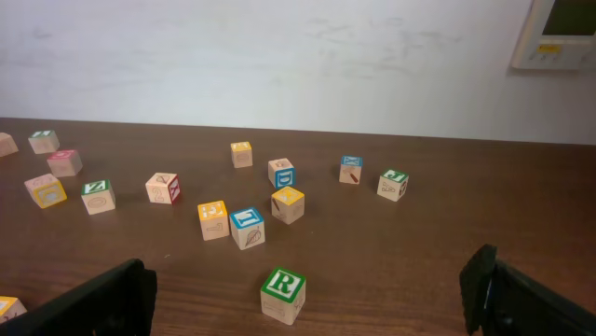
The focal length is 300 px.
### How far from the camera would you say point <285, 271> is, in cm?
27.1 cm

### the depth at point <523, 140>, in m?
0.607 m

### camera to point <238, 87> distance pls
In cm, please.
59.5 cm

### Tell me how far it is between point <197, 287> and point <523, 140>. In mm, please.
662 mm

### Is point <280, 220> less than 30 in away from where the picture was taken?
yep

